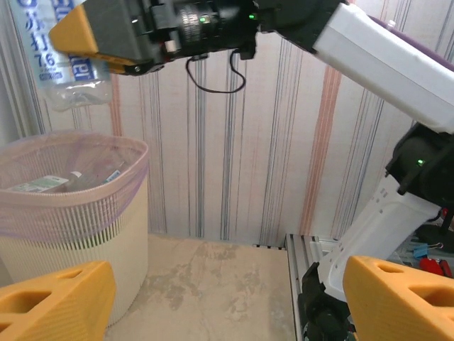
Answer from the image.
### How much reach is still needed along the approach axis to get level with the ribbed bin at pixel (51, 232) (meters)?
0.23

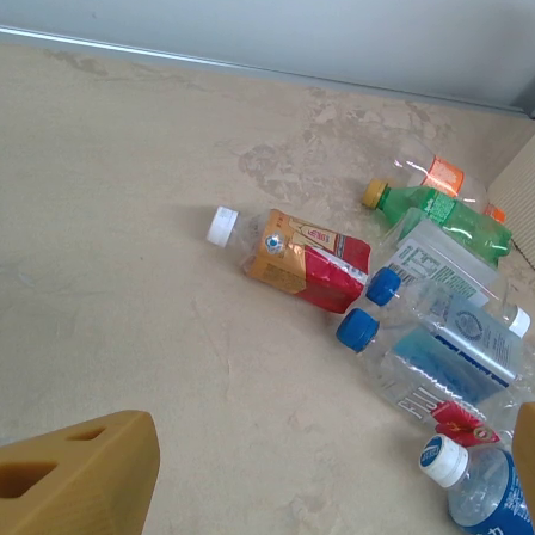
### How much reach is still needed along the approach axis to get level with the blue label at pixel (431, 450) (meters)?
0.17

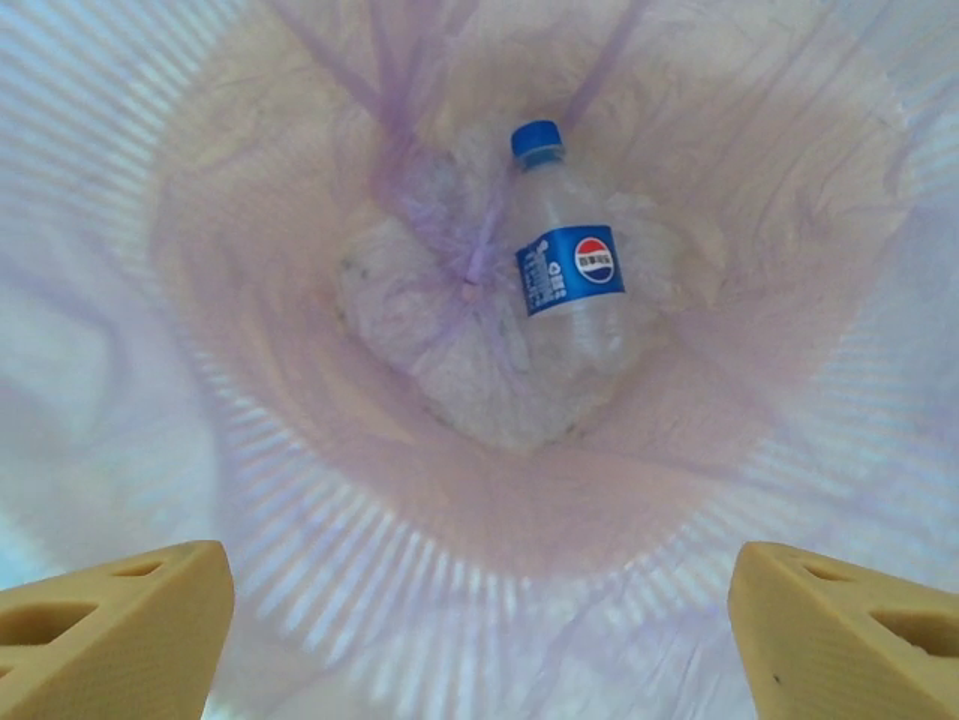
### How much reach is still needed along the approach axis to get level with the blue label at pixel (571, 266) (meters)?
0.26

